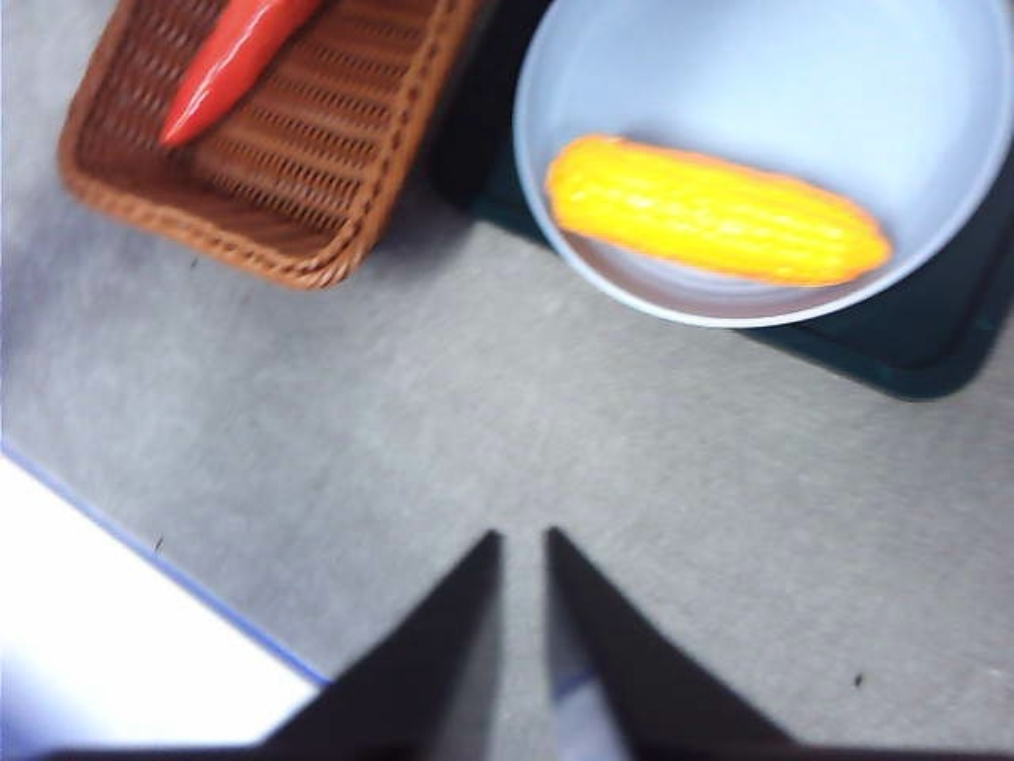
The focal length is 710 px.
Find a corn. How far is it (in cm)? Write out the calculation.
Location: (694, 210)
Edge pixels: (549, 174), (888, 256)
Apparent size = sqrt((888 - 549)**2 + (256 - 174)**2) = 349 px
Actual size ~ 14.0 cm
Depth = focal length * actual size / apparent size = 710 * 14.0 / 349 = 28.5 cm
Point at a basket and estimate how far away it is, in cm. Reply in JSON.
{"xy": [282, 191], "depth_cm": 38.5}
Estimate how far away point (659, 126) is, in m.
0.339
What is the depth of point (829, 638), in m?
0.289
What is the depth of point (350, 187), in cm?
37.2
